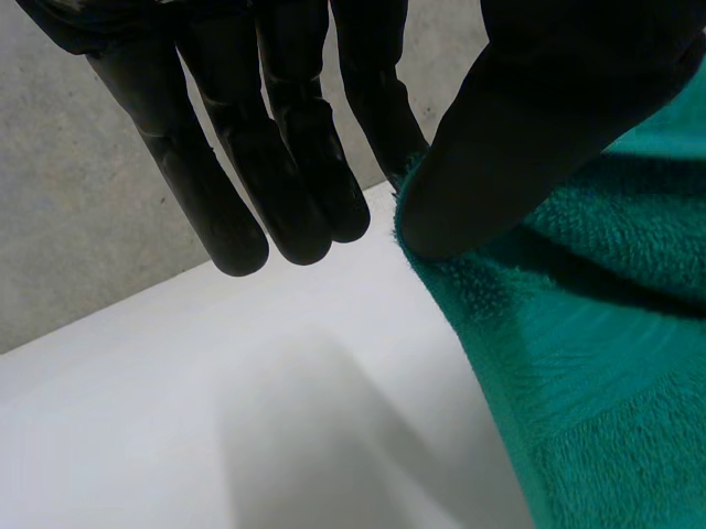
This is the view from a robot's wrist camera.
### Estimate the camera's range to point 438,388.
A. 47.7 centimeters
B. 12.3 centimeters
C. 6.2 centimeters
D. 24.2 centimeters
D

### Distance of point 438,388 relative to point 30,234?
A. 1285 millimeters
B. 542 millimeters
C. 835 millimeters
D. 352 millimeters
B

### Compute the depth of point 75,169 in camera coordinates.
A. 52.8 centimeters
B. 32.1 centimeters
A

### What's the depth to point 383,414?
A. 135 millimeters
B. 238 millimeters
B

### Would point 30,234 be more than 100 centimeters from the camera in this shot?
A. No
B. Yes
A

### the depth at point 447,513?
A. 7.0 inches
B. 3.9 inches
A

